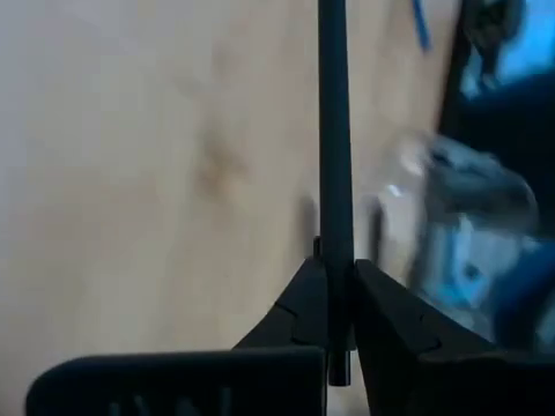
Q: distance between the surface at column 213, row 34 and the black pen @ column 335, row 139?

Approx. 20.6 cm.

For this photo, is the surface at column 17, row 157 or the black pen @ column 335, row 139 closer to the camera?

The black pen @ column 335, row 139.

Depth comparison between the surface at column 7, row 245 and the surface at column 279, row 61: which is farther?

The surface at column 279, row 61.

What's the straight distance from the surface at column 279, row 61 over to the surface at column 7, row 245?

Approx. 21.9 cm.

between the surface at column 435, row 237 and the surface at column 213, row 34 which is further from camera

The surface at column 435, row 237.

